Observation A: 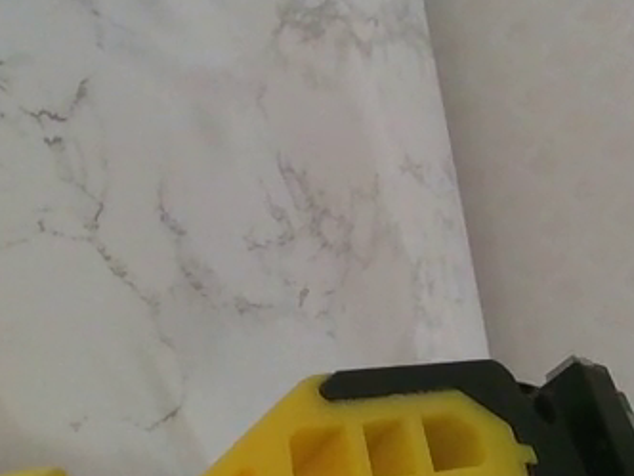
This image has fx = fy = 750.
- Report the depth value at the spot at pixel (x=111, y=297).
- 21.4 centimeters
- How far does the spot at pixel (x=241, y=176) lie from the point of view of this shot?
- 30.1 centimeters
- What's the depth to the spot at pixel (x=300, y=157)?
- 36.2 centimeters
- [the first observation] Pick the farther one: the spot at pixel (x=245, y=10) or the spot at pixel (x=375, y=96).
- the spot at pixel (x=375, y=96)
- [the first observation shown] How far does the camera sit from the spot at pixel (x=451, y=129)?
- 77.5 centimeters
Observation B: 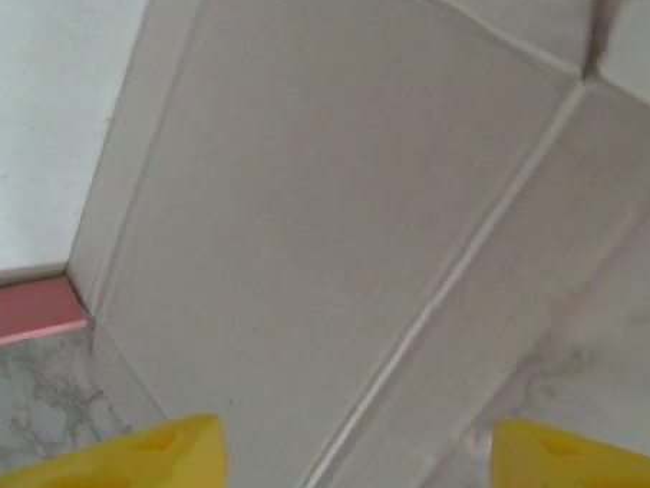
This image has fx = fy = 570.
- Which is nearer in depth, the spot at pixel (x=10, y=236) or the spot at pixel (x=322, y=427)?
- the spot at pixel (x=322, y=427)
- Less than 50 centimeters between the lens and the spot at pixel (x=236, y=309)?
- yep
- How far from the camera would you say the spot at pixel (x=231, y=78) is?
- 19.7 centimeters
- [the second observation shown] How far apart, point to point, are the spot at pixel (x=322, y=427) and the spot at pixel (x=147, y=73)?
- 15.1 centimeters
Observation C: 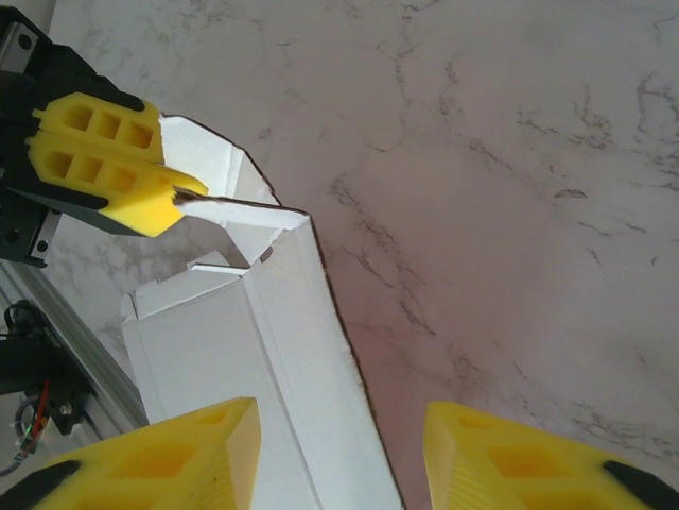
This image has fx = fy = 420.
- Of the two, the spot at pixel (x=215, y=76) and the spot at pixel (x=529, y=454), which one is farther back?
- the spot at pixel (x=215, y=76)
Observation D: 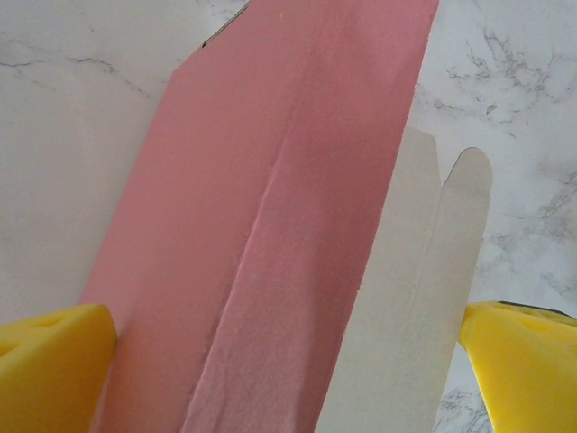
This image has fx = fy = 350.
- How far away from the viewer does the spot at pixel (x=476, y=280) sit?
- 28.0 centimeters
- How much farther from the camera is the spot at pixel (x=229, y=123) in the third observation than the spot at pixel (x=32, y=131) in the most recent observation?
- 20.3 centimeters
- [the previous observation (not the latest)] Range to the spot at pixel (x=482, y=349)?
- 23.4 centimeters
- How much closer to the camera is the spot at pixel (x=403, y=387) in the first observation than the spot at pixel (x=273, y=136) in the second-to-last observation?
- 19.4 centimeters
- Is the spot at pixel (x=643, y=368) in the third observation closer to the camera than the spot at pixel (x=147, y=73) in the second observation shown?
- yep
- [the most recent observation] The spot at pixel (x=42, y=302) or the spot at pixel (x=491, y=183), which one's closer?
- the spot at pixel (x=42, y=302)
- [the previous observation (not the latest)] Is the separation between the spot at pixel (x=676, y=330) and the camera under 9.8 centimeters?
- nope
